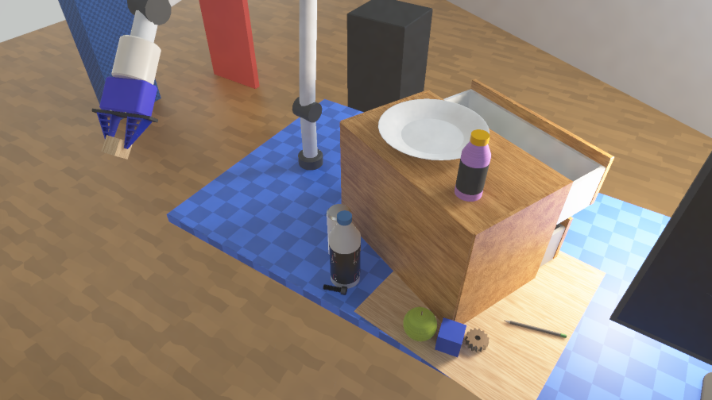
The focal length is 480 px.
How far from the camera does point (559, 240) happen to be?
1052 millimetres

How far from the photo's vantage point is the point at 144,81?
33.44 inches

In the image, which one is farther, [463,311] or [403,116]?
[403,116]

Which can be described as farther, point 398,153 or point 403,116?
point 403,116

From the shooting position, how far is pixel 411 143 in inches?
37.95

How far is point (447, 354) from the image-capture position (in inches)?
36.45

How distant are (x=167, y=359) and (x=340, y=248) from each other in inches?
51.44

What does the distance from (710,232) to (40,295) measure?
2428mm

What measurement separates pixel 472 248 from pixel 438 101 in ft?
1.269

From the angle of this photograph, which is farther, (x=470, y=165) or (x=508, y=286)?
(x=508, y=286)

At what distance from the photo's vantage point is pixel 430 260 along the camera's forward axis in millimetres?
925

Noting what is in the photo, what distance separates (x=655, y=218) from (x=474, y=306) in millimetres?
602

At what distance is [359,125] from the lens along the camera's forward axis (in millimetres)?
1020

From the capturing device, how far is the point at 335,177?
52.26 inches

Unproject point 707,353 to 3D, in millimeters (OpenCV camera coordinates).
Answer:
(568, 248, 777)

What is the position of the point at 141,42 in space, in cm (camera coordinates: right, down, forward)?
(-37.9, -27.9, 85.1)

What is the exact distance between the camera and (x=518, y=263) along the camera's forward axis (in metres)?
0.960
